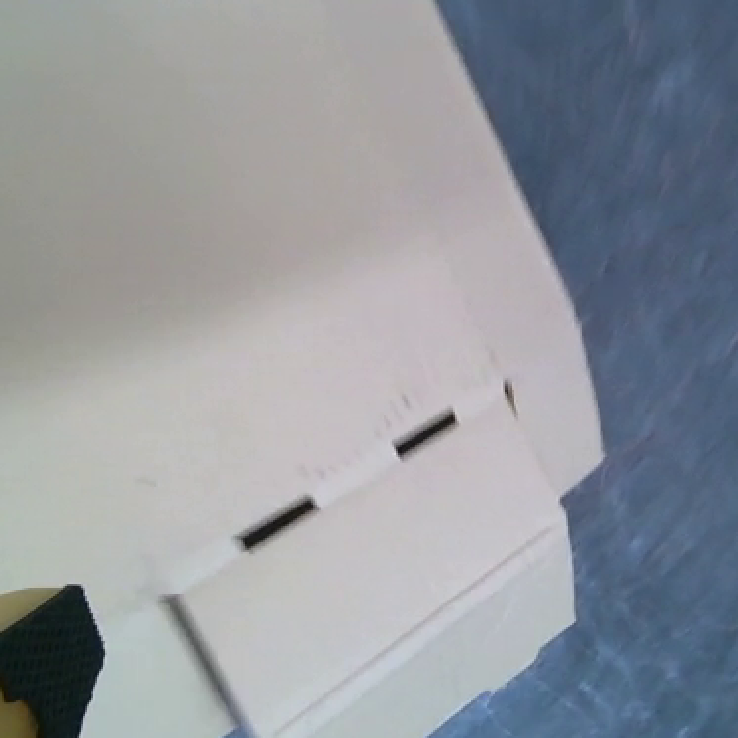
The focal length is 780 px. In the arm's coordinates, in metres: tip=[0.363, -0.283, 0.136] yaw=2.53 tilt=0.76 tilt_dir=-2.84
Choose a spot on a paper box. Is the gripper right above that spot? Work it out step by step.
Paper box: at (137, 258)
Going straight down, the gripper lands at: (239, 526)
Error right in the picture ≈ -0.027 m
Error up in the picture ≈ 0.069 m
Picture right, in the arm's axes = (cos(yaw), sin(yaw)) = (cos(2.53), sin(2.53)) = (-0.819, 0.574)
Picture up, in the arm's axes = (-sin(yaw), cos(yaw)) = (-0.574, -0.819)
Move = error right × picture right + error up × picture up = -0.027 × (-0.819, 0.574) + 0.069 × (-0.574, -0.819) = (-0.017, -0.072) m
New position = tip + move = (0.363, -0.283) + (-0.017, -0.072) = (0.346, -0.355) m
Distance to move = √((-0.017)² + (-0.072)²) = 0.074 m
Lined up (within 0.02 m)? 0.074 ≥ 0.02, so no
